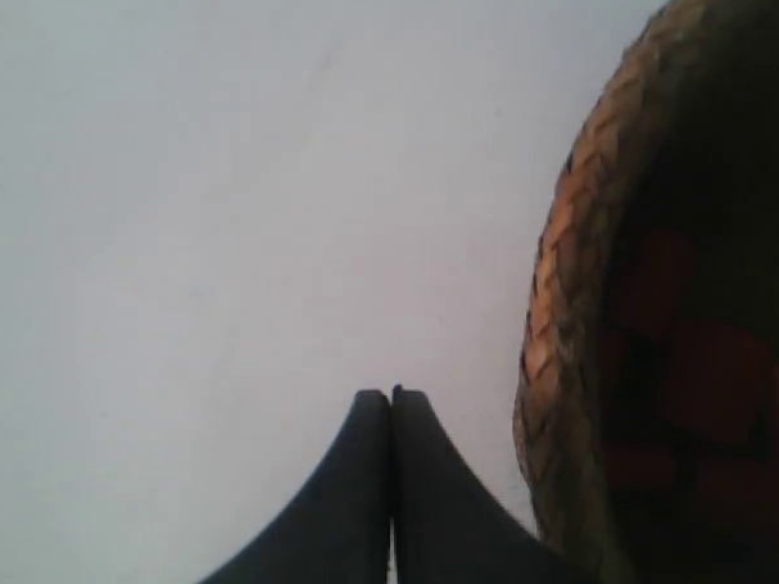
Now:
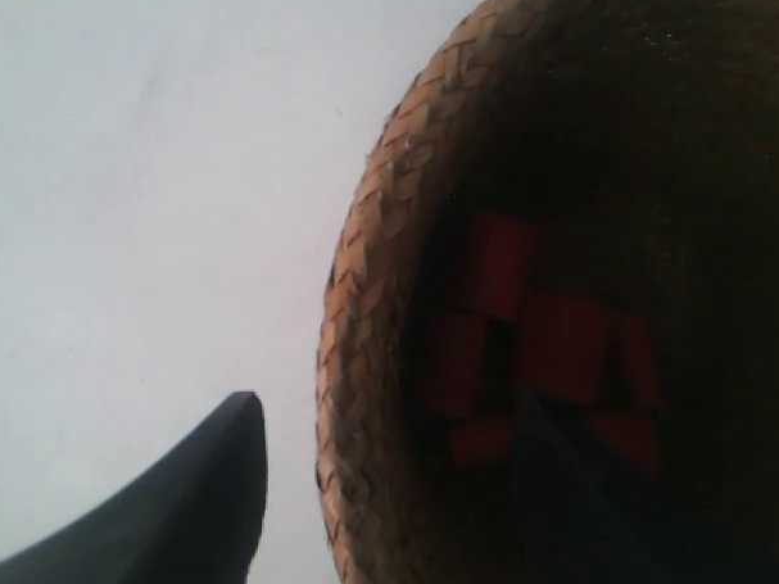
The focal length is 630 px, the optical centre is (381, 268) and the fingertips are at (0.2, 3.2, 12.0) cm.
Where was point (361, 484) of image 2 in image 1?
[577, 380]
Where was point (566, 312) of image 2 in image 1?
[726, 344]
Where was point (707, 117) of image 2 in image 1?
out of view
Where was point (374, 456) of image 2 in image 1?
[588, 360]
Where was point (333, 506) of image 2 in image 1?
[542, 395]
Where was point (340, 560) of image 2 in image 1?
[542, 457]
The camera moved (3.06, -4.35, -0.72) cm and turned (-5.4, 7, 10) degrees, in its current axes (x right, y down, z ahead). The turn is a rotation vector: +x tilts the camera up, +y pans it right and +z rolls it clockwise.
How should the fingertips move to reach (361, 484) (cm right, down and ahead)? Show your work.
Same point in image 1: (577, 380)
Lens distortion: small
Corrected for the turn = (577, 380) rotated by (5.4, -7, -10) degrees = (505, 290)
Disparity in y = 290 - 484 = -194 px
Pixels from centre = 290 - 268 = 22 px
Depth = (focal length × move down - pixels from centre × move ahead) / disparity = (630 × (-4.35) - 22 × (-0.72)) / (-194) = (-2740.5 - (-15.84)) / (-194) = -2724.66 / (-194) = 14.0 cm
Right of the camera = (x - centre x) × depth / focal length = (361 - 381) × 14.0 / 630 = -0.4 cm
Down from the camera = (y - centre y) × depth / focal length = (484 - 268) × 14.0 / 630 = 4.8 cm
Offset = (right, down, depth) - fingertips = (-0.4, 4.8, 14.0) - (0.2, 3.2, 12.0) = (-0.6, 1.6, 2.0) cm
Would closing now pinch that exact spot? no
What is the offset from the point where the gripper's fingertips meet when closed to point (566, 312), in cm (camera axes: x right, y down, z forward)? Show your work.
Same point in image 1: (726, 344)
Lens distortion: small
Corrected for the turn = (726, 344) rotated by (5.4, -7, -10) degrees = (634, 231)
Disparity in y = 231 - 312 = -81 px
Pixels from centre = 231 - 268 = -37 px
Depth = (focal length × move down - pixels from centre × move ahead) / disparity = (630 × (-4.35) - (-37) × (-0.72)) / (-81) = (-2740.5 - 26.64) / (-81) = -2767.14 / (-81) = 34.2 cm
Right of the camera = (x - centre x) × depth / focal length = (566 - 381) × 34.2 / 630 = 10.0 cm
Down from the camera = (y - centre y) × depth / focal length = (312 - 268) × 34.2 / 630 = 2.4 cm
Offset = (right, down, depth) - fingertips = (10.0, 2.4, 34.2) - (0.2, 3.2, 12.0) = (9.8, -0.8, 22.2) cm
Would closing now pinch that exact spot? no
